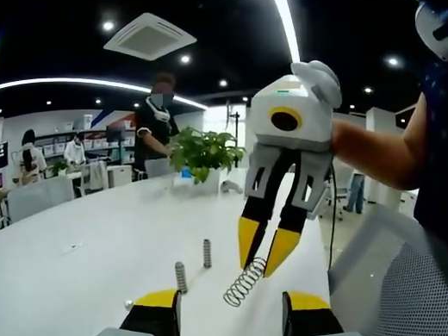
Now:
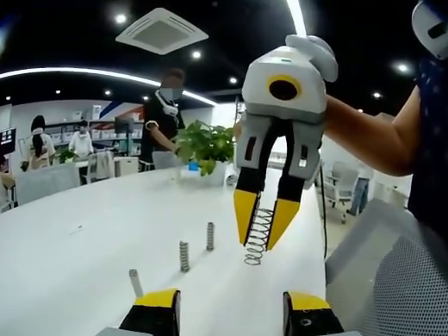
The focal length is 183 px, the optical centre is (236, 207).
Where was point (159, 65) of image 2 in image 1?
[149, 71]
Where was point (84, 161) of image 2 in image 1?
[77, 172]
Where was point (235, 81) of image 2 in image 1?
[225, 84]
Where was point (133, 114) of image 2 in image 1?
[125, 121]
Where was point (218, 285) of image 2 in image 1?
[218, 305]
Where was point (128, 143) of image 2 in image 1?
[121, 151]
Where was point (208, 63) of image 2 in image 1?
[198, 67]
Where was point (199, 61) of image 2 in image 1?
[188, 65]
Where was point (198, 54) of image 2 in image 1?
[187, 58]
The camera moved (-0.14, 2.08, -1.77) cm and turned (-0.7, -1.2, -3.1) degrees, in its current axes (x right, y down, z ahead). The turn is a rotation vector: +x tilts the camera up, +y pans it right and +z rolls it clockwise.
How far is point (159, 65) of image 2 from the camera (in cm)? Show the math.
In image 1: (149, 71)
Lens distortion: too large to triangulate
Estimated depth ≈ 281.9 cm
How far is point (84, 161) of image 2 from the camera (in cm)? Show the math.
In image 1: (77, 172)
Lens distortion: too large to triangulate
Estimated depth ≈ 212.4 cm
